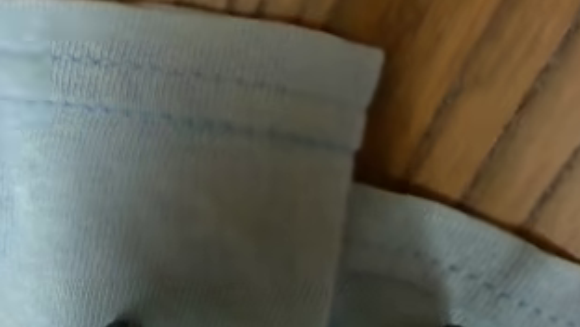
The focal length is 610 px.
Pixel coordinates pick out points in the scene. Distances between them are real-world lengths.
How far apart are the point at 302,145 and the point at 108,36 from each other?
3.2cm

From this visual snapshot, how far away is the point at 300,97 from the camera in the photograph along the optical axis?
8.7cm

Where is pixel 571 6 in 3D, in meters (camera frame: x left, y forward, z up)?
(-0.038, 0.081, 0.021)

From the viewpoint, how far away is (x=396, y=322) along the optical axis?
98mm

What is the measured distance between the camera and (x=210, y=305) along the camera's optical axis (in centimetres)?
9.7

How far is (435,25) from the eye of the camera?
8.4 cm

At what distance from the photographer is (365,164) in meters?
0.093

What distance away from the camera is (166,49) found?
0.086 m

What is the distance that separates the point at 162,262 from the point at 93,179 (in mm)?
17

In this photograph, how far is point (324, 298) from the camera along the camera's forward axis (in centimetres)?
9.6

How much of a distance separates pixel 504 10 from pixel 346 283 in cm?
4.7

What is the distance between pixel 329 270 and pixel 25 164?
50mm

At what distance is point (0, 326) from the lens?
0.105m

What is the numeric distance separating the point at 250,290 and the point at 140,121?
3.1cm

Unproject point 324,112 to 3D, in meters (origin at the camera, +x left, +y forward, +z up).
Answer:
(-0.005, 0.088, 0.008)

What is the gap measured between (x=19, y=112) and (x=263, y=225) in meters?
0.040

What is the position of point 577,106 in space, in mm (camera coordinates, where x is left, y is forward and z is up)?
(-41, 85, 8)

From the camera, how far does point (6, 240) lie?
0.098 metres
